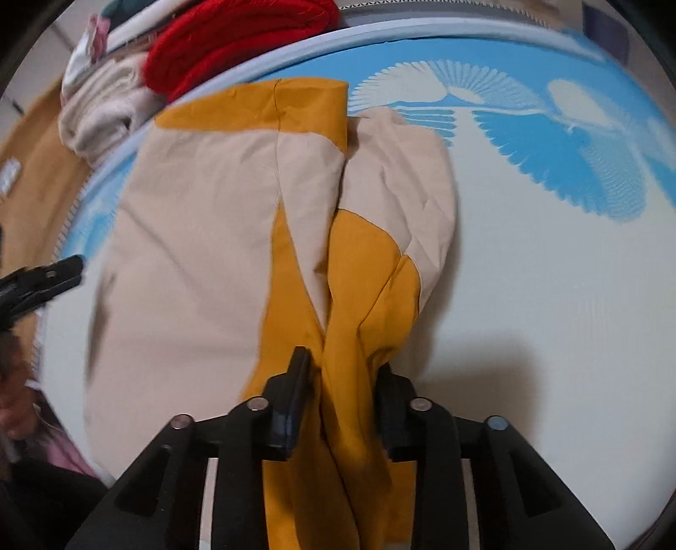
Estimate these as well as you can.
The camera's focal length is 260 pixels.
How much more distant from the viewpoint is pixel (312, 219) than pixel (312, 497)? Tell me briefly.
Looks like 5.2 centimeters.

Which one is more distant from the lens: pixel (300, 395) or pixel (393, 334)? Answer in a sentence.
Pixel (393, 334) is the farther one.

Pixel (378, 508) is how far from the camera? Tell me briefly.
7.2 centimeters from the camera.

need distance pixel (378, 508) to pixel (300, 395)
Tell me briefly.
Somewhere around 5.7 centimeters.

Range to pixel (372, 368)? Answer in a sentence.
That's 9.7 centimeters.

